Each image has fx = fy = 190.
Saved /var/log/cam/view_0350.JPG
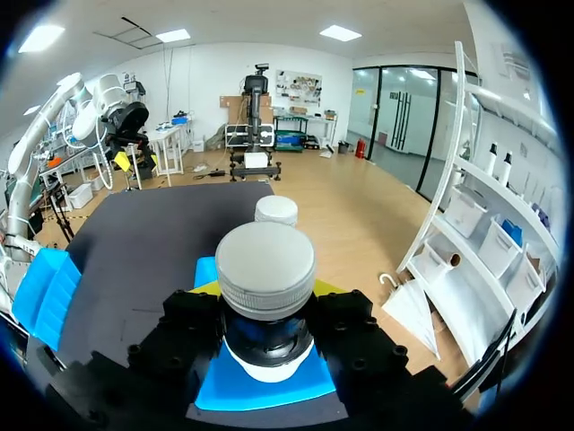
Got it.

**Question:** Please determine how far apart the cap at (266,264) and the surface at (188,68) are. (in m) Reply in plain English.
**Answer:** Approximately 4.50 m.

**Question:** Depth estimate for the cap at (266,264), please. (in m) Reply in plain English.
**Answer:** That's 0.07 m.

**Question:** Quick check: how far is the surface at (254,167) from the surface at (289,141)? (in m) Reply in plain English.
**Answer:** Best guess: 1.78 m.

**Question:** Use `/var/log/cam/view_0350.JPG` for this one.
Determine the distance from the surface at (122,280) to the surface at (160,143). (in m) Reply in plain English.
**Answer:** It comes to 3.02 m.

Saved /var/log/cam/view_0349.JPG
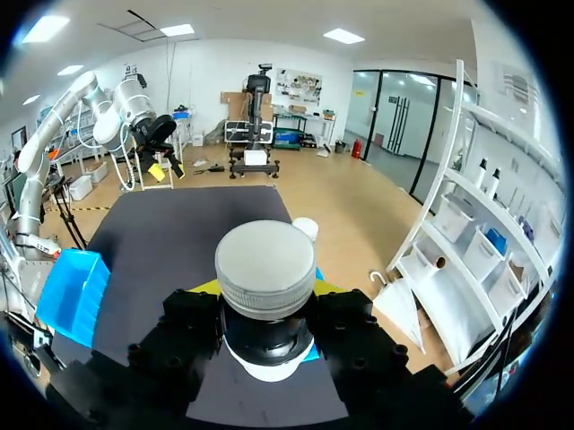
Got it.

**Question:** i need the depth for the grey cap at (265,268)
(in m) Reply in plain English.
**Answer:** It's about 0.07 m away.

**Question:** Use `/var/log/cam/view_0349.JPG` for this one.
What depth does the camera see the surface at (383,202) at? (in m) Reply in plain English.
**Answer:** Roughly 2.45 m from the viewpoint.

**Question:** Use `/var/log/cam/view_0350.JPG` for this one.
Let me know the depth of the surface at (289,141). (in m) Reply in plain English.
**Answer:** Estimated at 3.86 m.

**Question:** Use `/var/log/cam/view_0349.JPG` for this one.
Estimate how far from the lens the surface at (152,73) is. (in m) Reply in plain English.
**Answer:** Close to 2.65 m.

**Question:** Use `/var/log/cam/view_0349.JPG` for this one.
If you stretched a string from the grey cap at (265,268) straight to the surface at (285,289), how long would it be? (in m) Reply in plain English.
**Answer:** Around 0.01 m, point to point.

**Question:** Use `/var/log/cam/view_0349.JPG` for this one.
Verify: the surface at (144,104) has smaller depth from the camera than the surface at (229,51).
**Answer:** Yes

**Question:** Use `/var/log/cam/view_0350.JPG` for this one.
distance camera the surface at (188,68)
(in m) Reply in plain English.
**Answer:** I'd estimate 2.86 m.

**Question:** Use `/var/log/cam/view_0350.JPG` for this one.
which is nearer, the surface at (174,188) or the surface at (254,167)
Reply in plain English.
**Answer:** I'd say the surface at (174,188).

